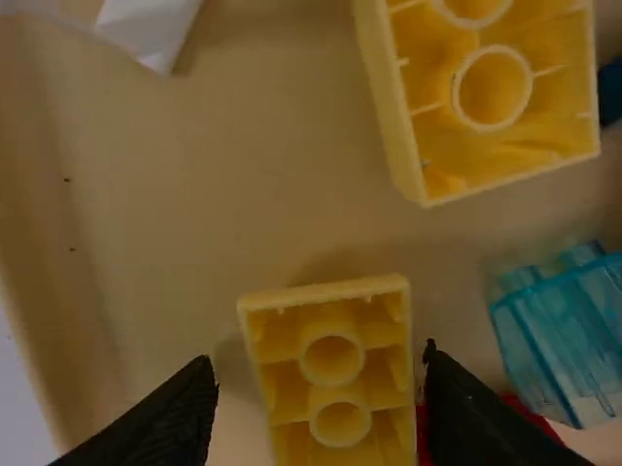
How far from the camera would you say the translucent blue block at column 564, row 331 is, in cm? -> Close to 8.8 cm.
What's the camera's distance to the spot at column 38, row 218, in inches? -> Close to 3.3 in.
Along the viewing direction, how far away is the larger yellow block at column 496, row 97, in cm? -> That's 6.4 cm.
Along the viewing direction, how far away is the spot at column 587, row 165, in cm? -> It's about 9.0 cm away.
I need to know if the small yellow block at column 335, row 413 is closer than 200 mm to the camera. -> yes
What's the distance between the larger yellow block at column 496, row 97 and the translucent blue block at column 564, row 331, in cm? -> 5.9 cm
